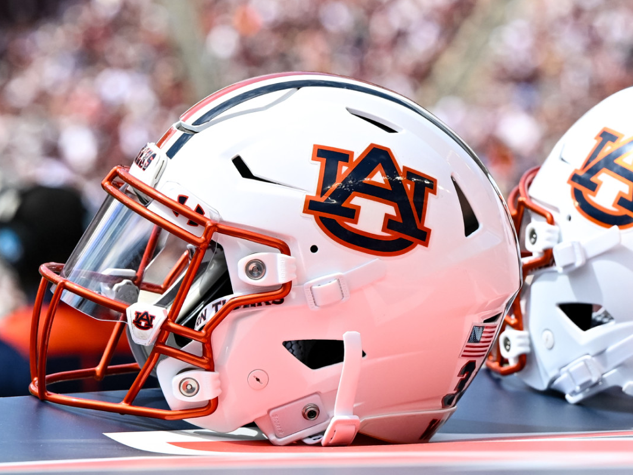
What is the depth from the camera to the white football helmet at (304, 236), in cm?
362.4
